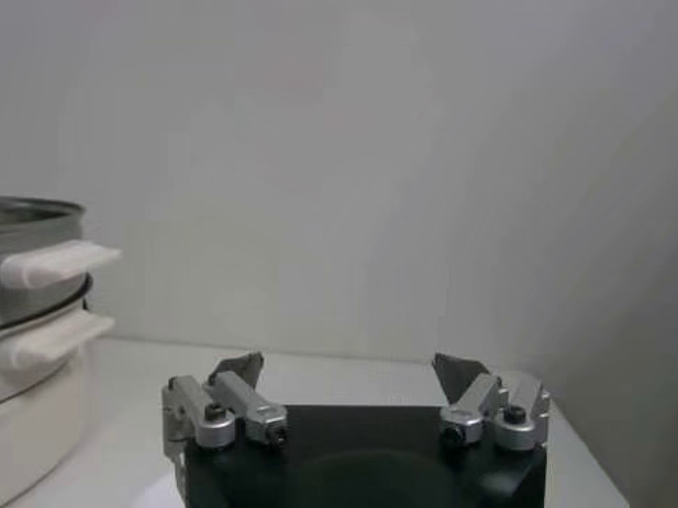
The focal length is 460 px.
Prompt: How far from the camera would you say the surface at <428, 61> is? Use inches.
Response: 22.1

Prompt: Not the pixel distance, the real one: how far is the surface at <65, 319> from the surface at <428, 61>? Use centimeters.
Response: 48.1

